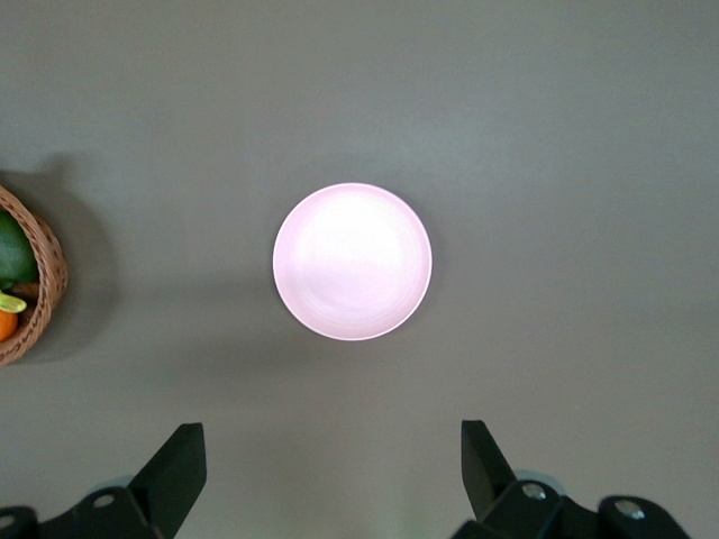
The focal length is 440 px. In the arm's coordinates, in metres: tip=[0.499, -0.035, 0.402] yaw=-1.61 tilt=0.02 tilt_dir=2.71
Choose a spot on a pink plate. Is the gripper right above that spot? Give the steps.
Pink plate: at (353, 252)
Spot straight below the gripper: (353, 275)
Offset right in the picture ~ 0.000 m
Offset up in the picture ~ 0.030 m
Picture right, in the arm's axes = (cos(yaw), sin(yaw)) = (cos(-1.61), sin(-1.61)) = (-0.039, -0.999)
Picture up, in the arm's axes = (-sin(yaw), cos(yaw)) = (0.999, -0.039)
Move = offset right * picture right + offset up * picture up = 0.000 * (-0.039, -0.999) + 0.030 * (0.999, -0.039) = (0.030, -0.001) m
Target = tip + move = (0.499, -0.035) + (0.030, -0.001) = (0.529, -0.036) m
Distance to move = sqrt(0.030**2 + (-0.001)**2) = 0.030 m
Lined up (within 0.02 m)? 0.030 >= 0.02, so no
